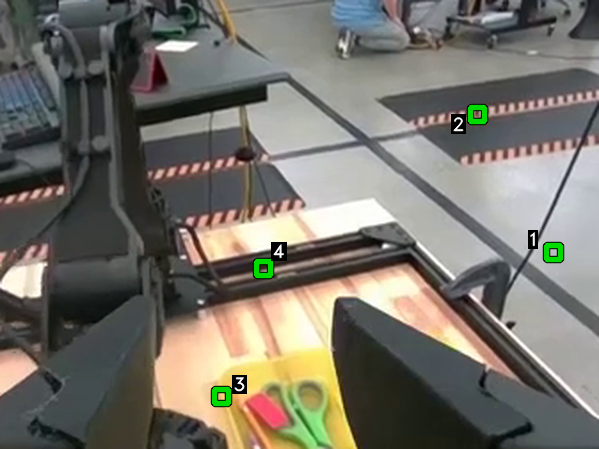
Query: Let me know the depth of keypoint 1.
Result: 2.45 m
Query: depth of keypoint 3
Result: 0.64 m
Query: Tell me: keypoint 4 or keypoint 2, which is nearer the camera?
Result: keypoint 4
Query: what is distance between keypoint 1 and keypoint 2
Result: 1.40 m
